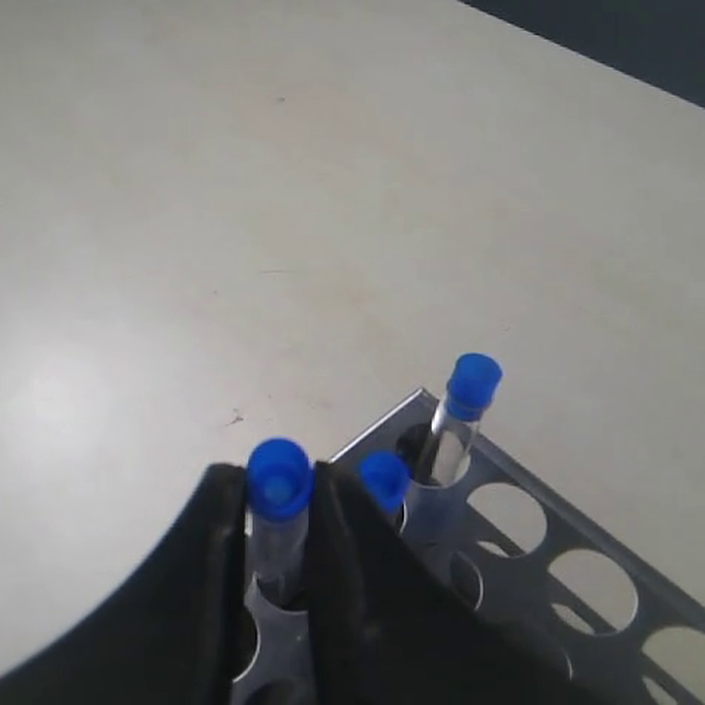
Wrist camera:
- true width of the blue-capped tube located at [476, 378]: 1.2 centimetres
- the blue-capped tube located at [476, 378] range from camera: 18.0 centimetres
